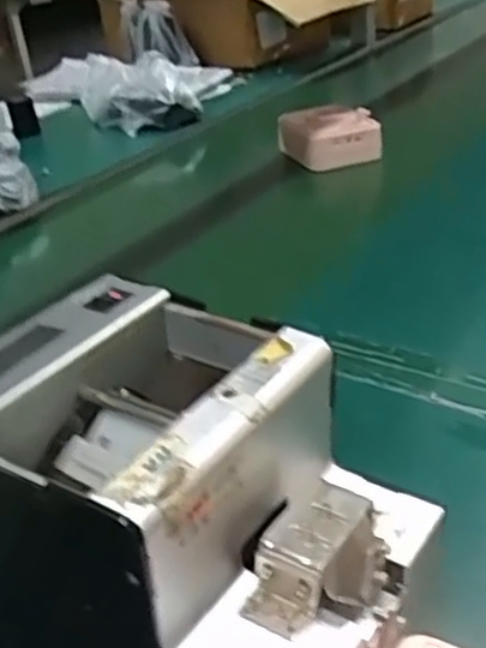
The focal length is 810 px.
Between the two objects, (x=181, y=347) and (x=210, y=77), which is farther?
(x=210, y=77)

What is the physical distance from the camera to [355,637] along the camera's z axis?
0.937 feet

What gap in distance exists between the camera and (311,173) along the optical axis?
1013 mm

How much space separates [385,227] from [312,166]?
121mm

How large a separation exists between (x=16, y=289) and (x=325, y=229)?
0.373m

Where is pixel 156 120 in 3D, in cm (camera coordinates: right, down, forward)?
(-12.2, -28.8, 118.7)

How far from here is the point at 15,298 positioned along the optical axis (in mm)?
962

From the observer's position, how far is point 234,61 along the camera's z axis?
153.0 cm

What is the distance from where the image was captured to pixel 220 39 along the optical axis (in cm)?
148.8

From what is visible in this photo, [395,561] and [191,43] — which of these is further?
[191,43]

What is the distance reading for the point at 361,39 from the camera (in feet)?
5.350

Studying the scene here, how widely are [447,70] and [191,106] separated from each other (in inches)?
18.87

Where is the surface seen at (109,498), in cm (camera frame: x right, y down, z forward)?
(-4.2, 5.5, 25.5)

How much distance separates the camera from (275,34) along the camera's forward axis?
1.498 meters

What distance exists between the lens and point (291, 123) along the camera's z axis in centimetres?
105.7

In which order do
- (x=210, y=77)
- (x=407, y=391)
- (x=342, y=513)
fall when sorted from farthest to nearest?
(x=210, y=77) → (x=407, y=391) → (x=342, y=513)

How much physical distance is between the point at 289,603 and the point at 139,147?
100.2 cm

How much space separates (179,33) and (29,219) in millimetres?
657

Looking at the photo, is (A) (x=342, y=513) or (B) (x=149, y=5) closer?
(A) (x=342, y=513)

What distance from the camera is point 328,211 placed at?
3.332ft

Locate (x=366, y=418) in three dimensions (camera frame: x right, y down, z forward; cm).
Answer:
(8.2, 6.2, 53.1)

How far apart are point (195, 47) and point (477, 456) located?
118.7 cm

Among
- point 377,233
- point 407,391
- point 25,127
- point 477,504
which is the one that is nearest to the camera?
point 477,504
